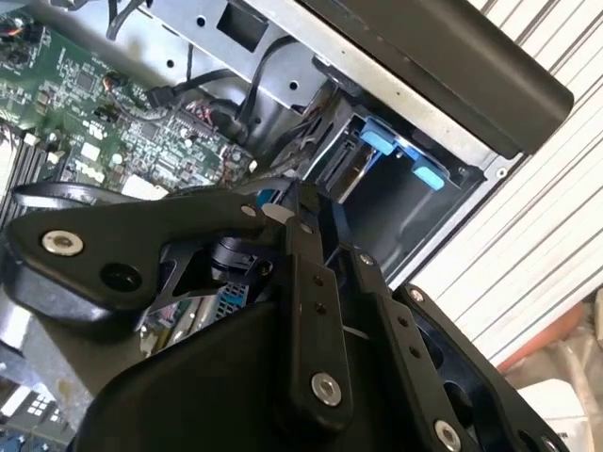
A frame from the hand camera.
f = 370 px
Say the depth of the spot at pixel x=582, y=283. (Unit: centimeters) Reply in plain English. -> Measured from the camera, the spot at pixel x=582, y=283 is 40.0 cm away.
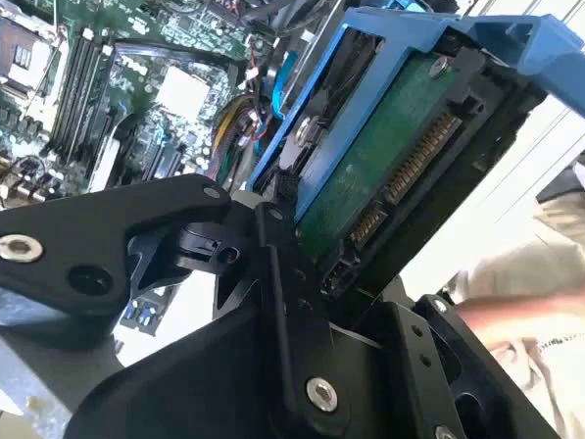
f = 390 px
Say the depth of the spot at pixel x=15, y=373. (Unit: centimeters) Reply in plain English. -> Measured from the camera, the spot at pixel x=15, y=373 is 6.0 cm away.
